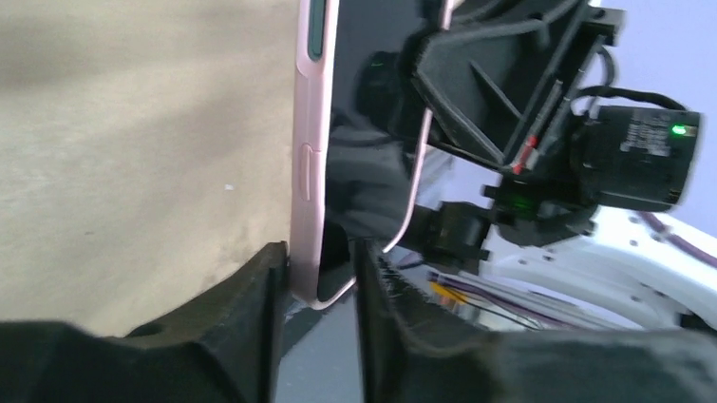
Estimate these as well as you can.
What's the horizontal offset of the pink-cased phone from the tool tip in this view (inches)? 0.1 inches left
